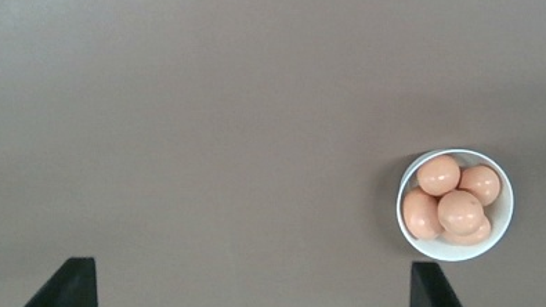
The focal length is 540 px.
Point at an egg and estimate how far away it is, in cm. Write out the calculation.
Pixel: (420, 206)
Edge pixels: (415, 188), (426, 238)
Size in pixels = √((426 − 415)² + (238 − 188)²) = 51 px
True size ≈ 5.0 cm
Depth = focal length × true size ÷ size in pixels = 540 × 5.0 ÷ 51 = 52.9 cm
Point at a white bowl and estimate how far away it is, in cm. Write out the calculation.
Pixel: (438, 249)
Edge pixels: (455, 150), (455, 260)
Size in pixels = 260 − 150 = 110 px
True size ≈ 11.3 cm
Depth = focal length × true size ÷ size in pixels = 540 × 11.3 ÷ 110 = 55.5 cm
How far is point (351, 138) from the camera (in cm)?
57.3
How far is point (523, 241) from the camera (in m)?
0.589
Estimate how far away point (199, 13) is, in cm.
55.4
